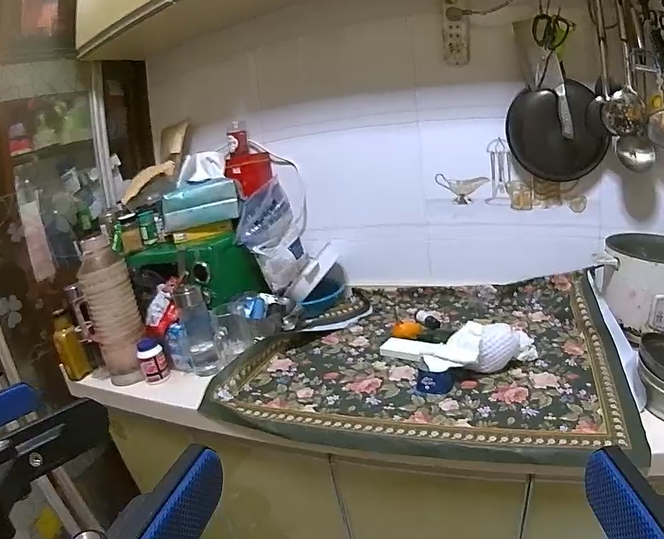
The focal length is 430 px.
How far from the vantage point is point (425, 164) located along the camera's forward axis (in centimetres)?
96.4

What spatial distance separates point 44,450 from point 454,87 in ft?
3.19

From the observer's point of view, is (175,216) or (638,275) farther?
(175,216)

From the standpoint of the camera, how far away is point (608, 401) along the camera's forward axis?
541mm

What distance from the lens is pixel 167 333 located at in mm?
842

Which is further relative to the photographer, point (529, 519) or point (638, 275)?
point (638, 275)

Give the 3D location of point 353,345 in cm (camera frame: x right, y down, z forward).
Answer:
(4.3, 15.3, 86.5)

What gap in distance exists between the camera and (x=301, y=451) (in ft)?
2.17

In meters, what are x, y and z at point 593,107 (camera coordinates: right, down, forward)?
(0.504, -0.349, 0.710)

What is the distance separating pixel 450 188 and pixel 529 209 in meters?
0.19

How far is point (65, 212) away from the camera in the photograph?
1.03m

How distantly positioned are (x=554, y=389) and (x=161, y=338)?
0.76 metres

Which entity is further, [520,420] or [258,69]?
[258,69]

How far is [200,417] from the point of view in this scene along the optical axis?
721 mm

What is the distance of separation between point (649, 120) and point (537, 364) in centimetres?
56.1

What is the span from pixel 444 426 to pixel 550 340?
334 millimetres

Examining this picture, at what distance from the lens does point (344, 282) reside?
1112 millimetres

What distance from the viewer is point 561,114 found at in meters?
0.73

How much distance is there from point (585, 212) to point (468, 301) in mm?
351

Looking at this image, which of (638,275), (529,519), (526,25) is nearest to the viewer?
(529,519)

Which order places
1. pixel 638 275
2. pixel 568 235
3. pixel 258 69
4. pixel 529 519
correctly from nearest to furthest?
pixel 529 519, pixel 638 275, pixel 568 235, pixel 258 69

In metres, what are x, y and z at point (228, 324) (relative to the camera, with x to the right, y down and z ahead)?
(-0.204, 0.103, 0.822)

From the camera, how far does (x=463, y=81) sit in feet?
2.85
